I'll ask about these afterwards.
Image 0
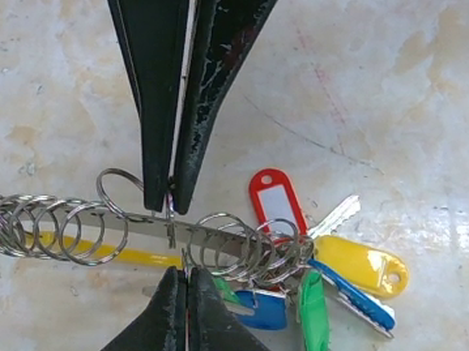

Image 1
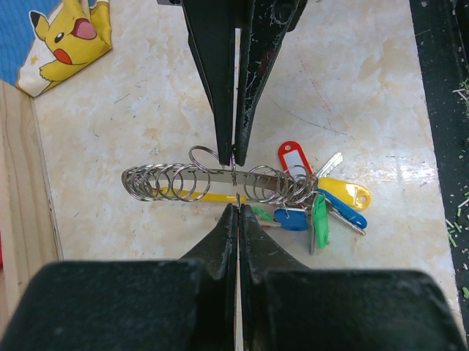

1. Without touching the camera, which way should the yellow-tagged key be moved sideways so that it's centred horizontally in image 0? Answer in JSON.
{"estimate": "left"}
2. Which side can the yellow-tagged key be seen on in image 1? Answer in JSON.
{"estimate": "right"}
